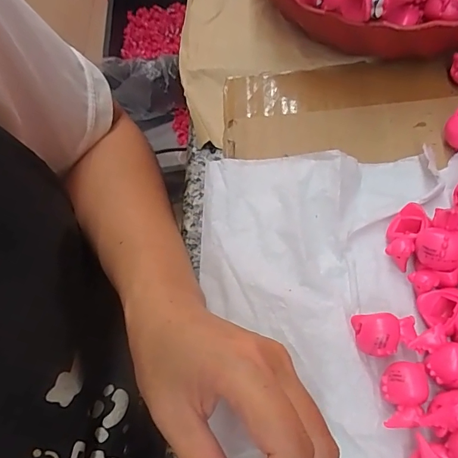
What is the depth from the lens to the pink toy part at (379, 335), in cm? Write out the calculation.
Edges: (353, 334), (417, 334)
True size across the view ≈ 3.4 cm
Apparent size = 417 - 353 = 64 px
Focal length ≈ 400 px
Distance = focal length * true size / apparent size = 400 * 3.4 / 64 = 21.2 cm
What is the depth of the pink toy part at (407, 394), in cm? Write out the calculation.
Edges: (404, 361), (404, 428)
True size across the view ≈ 3.4 cm
Apparent size = 428 - 361 = 67 px
Distance = focal length * true size / apparent size = 400 * 3.4 / 67 = 20.3 cm
